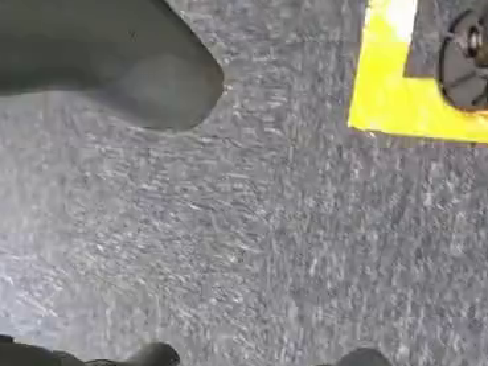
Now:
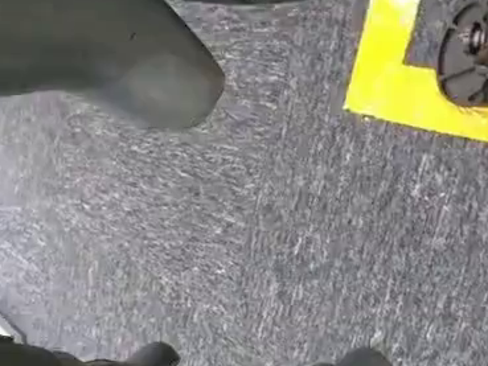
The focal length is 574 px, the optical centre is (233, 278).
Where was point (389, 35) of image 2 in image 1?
[387, 50]
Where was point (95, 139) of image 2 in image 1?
[106, 181]
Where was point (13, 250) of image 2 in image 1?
[31, 298]
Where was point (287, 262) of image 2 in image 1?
[304, 284]
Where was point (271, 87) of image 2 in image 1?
[275, 113]
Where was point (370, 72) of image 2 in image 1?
[372, 88]
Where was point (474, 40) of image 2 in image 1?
[471, 43]
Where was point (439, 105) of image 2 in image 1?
[443, 112]
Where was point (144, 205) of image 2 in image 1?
[158, 241]
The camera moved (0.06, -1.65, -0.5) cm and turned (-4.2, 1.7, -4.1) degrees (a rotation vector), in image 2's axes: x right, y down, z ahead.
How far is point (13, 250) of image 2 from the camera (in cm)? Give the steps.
Match in image 1: (31, 298)
Lens distortion: small
Without the rotation = (31, 298) rotated by (4.2, -1.7, 4.1) degrees = (12, 241)
Shift in y = 241 - 250 = -9 px, too small to triangulate
Depth by eye ≈ 97.7 cm
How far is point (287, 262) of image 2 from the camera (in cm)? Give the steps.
Match in image 1: (304, 284)
Lens distortion: small
Without the rotation = (304, 284) rotated by (4.2, -1.7, 4.1) degrees = (288, 246)
Shift in y = 246 - 262 = -16 px
Pixels from centre = 246 - 278 = -32 px
Depth = (focal length · move down - pixels from centre · move ahead) / shift = (574 · (-1.65) - (-32) · (-0.5)) / (-16) = (-947.1 - 16) / (-16) = -963.1 / (-16) = 60.2 cm
